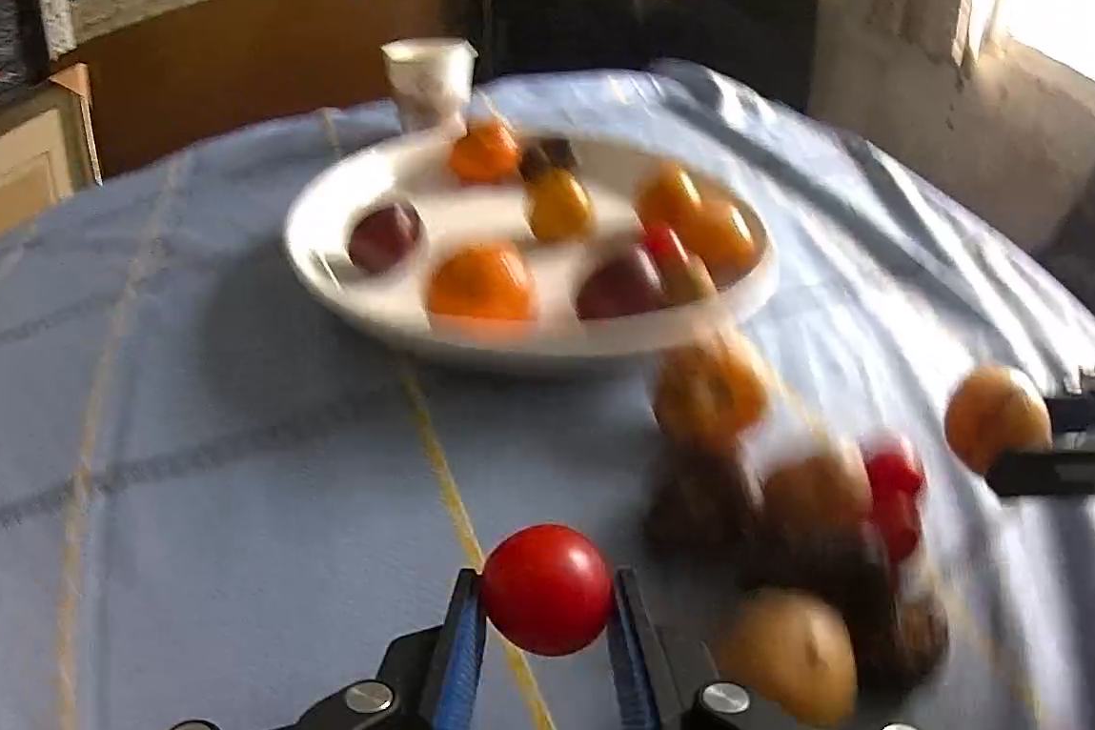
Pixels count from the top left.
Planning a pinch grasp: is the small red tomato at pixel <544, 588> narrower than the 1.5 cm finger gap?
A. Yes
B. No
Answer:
B. No
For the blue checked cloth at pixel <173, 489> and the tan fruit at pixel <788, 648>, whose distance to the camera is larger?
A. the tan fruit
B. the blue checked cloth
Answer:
B. the blue checked cloth
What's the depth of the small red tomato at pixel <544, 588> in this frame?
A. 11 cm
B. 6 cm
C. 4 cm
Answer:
A. 11 cm
